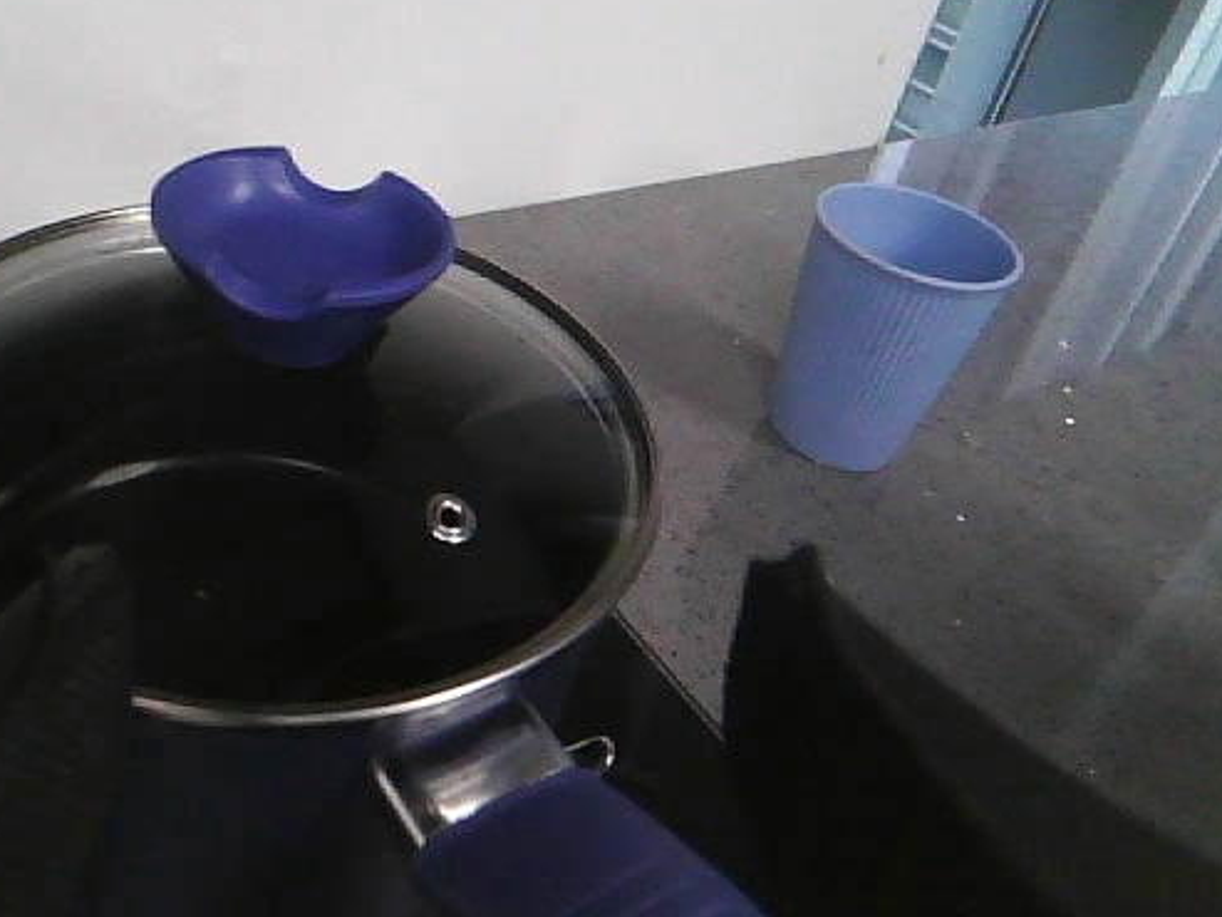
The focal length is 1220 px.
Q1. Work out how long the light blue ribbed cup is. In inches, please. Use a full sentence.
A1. A ruler laid along the light blue ribbed cup would read about 4.8 in.

